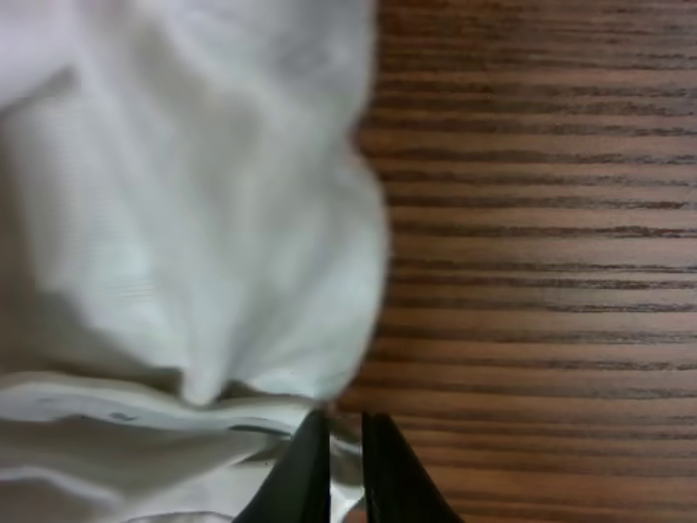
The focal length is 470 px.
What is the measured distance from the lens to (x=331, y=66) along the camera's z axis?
0.265 ft

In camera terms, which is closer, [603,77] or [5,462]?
[603,77]

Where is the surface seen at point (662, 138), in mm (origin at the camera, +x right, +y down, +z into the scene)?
(56, -22, 83)

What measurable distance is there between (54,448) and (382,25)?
12.8cm

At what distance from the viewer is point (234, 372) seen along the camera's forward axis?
11.1 cm

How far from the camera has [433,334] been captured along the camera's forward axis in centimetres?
10.8

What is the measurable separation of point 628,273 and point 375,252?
0.173 feet

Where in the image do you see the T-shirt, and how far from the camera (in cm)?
(115,218), 9.7 cm

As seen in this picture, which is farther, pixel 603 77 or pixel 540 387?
pixel 540 387

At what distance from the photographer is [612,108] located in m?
0.081

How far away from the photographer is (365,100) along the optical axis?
8.4 cm

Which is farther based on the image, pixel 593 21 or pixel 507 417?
pixel 507 417

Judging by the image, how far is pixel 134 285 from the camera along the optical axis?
0.103 m

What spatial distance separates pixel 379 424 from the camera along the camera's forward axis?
0.083m

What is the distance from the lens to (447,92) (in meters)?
0.082

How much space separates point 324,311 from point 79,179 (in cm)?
5.6

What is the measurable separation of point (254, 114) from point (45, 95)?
0.039 m

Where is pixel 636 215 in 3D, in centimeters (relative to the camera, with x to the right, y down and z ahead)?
(5.6, -0.9, 9.0)
